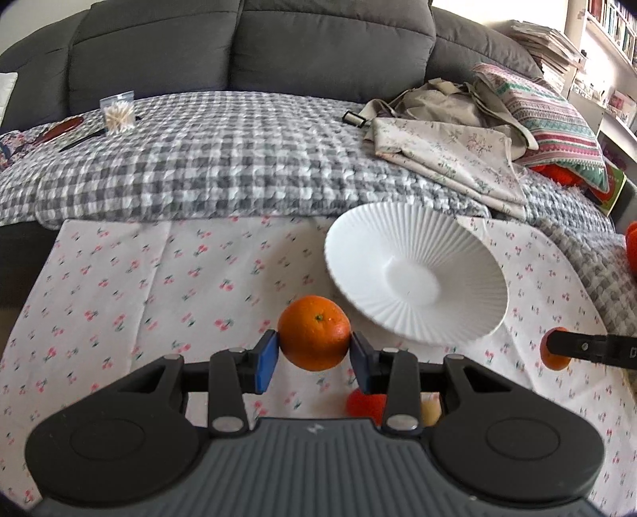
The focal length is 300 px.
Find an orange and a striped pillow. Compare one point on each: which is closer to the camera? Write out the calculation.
Orange: pixel (315, 329), depth ≈ 13.9 cm
Striped pillow: pixel (534, 108), depth ≈ 50.1 cm
Depths: 13.9 < 50.1
Closer to the camera: orange
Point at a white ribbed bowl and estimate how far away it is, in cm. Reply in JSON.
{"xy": [405, 264], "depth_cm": 35.3}
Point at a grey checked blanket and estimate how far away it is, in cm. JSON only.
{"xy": [204, 153], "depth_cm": 38.3}
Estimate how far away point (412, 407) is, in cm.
6.6
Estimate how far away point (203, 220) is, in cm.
36.8
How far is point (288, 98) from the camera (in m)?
0.687
